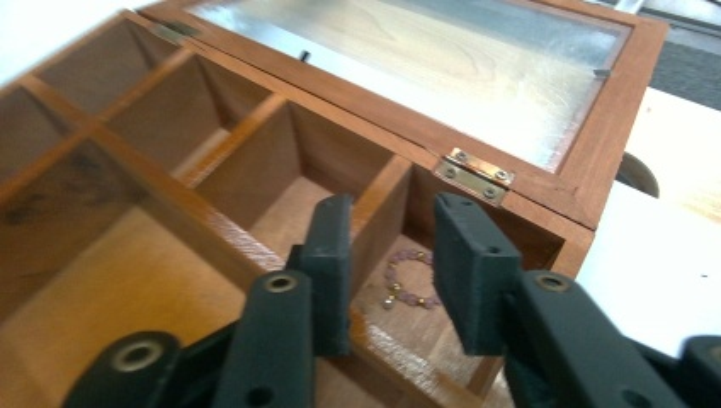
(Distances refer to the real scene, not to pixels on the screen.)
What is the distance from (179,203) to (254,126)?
43 millimetres

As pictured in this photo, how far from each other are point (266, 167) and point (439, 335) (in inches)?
4.14

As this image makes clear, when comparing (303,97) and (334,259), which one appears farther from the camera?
(303,97)

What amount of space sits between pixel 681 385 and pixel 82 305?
0.212m

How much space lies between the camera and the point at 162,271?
0.575ft

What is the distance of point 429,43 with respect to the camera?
0.857 feet

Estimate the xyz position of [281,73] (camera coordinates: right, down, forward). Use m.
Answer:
(-0.036, -0.060, 0.170)

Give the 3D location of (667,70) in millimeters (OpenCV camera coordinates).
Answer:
(931, -406, 1106)

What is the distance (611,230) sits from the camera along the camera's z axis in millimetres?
169

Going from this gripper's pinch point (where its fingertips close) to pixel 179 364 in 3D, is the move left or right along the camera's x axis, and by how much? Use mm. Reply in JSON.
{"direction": "left", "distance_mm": 36}

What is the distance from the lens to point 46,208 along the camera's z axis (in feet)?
0.525

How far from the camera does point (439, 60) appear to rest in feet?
0.824

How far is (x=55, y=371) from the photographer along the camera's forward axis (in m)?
0.156

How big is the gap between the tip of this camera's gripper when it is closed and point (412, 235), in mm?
60

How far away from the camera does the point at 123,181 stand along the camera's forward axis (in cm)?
18.3

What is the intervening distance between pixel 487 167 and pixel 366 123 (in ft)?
0.162

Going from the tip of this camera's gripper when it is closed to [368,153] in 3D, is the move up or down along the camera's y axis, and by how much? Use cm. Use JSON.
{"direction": "up", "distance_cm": 2.9}

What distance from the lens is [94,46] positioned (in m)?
0.201

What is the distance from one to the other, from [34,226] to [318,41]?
0.672 feet

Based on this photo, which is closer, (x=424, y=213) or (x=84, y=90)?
(x=424, y=213)

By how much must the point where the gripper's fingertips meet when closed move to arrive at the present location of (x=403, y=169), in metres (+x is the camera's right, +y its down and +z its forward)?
(0.007, -0.021, 0.022)

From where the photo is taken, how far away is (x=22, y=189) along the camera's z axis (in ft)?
0.492

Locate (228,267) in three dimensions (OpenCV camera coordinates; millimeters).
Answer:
(-60, 29, 170)

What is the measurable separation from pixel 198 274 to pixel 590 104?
7.84 inches

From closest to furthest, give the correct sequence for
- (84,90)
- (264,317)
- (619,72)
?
(264,317), (619,72), (84,90)

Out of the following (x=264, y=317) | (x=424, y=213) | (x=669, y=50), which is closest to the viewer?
(x=264, y=317)

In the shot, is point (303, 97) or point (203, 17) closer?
point (303, 97)
